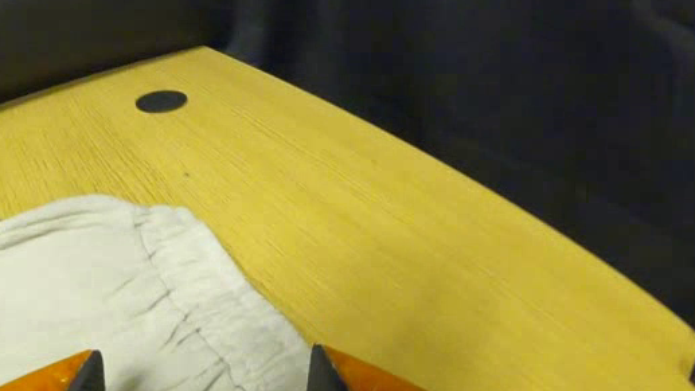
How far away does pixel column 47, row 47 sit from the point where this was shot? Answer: 37.1cm.
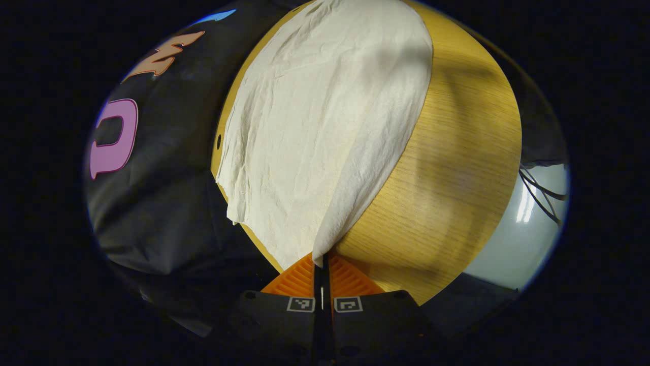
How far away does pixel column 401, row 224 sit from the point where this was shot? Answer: 9.1cm.
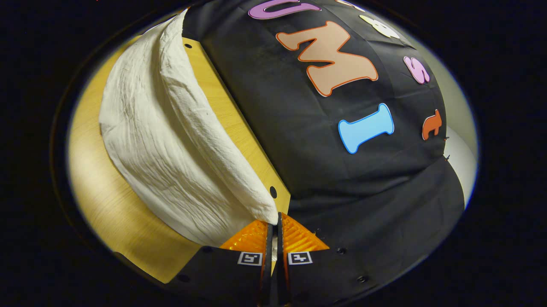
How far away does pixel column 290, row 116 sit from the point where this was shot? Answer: 48.6cm.
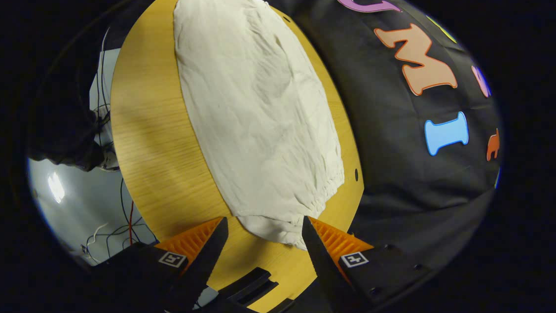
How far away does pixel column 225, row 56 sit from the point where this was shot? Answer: 16.0cm.
